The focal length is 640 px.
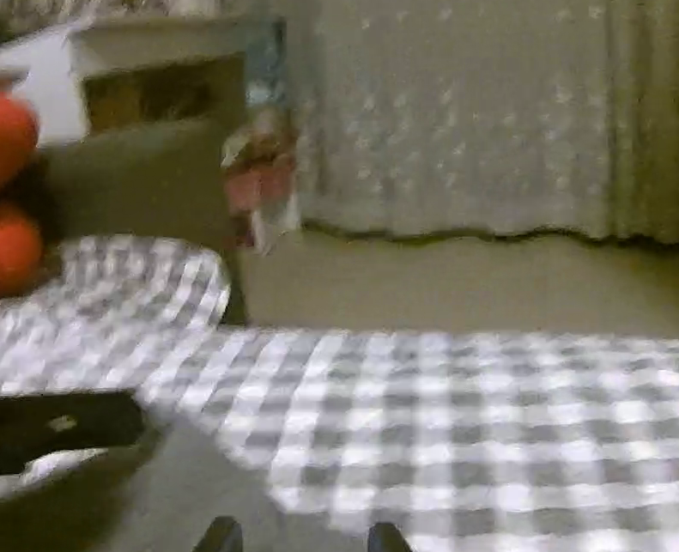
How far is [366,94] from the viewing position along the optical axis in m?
1.822

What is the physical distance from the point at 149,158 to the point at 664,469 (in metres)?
0.577

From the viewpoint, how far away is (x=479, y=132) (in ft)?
5.782

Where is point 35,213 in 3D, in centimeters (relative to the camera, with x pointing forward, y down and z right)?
(68.4, -8.3, -35.0)

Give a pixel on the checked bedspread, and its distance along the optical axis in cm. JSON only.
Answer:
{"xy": [558, 411], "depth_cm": 30.2}

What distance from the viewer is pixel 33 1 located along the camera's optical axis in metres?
1.289

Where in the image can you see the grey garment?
[179,497]

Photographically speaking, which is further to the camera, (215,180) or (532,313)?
(532,313)

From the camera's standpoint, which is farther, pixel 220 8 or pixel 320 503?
pixel 220 8

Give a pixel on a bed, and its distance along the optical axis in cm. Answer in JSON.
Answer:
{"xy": [516, 411], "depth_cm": 30.6}

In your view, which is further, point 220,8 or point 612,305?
point 220,8

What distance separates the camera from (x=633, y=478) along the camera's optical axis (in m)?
0.248

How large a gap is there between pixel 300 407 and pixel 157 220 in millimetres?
402

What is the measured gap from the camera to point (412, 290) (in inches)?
61.41

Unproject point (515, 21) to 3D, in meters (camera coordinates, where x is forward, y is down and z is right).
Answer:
(1.620, -0.715, 0.483)

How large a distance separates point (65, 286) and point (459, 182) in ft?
4.577

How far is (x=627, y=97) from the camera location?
1551 mm

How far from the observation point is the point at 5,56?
45.53 inches

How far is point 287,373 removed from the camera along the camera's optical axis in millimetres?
376

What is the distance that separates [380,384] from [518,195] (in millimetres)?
1553
